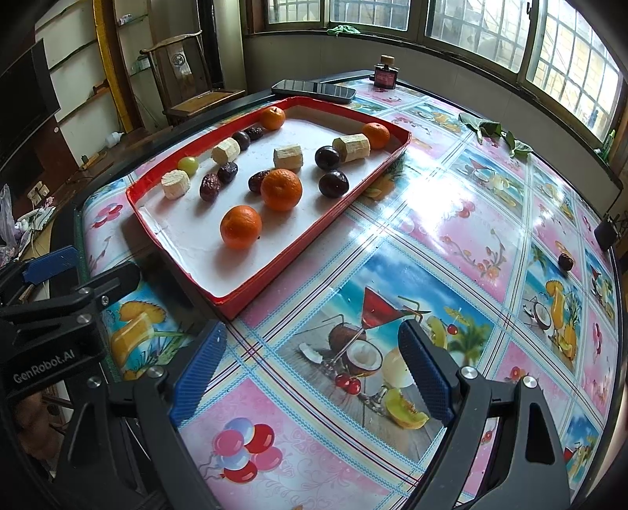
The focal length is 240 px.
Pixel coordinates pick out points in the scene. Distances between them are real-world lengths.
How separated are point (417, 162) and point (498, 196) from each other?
12.4cm

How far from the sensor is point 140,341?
0.455 feet

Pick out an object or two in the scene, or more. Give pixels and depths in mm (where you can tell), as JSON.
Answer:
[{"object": "small dark bottle", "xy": [386, 71], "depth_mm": 439}, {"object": "red-rimmed tray", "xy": [314, 232], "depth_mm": 177}, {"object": "lone dark date", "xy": [565, 262]}, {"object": "black phone", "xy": [314, 90], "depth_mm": 401}]

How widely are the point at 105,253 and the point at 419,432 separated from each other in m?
0.311

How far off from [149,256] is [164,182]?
83 mm

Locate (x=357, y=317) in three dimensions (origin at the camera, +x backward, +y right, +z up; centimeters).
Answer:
(-16.3, 3.2, -4.0)

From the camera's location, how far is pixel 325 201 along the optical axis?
0.724 ft

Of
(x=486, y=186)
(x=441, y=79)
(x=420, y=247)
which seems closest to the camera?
(x=420, y=247)

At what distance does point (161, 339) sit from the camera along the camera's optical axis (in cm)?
14.3

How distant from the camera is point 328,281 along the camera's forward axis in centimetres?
17.8

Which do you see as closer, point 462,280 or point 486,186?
point 462,280

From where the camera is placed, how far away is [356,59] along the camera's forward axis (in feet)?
3.374

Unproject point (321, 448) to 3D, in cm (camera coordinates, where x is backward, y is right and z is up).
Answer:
(-11.0, 0.6, -11.2)

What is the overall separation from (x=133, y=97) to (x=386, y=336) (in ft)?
6.994

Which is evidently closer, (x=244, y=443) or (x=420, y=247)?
(x=244, y=443)

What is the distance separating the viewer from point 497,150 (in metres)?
0.330

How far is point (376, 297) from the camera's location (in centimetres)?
17.1

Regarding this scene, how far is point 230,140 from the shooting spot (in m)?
0.247
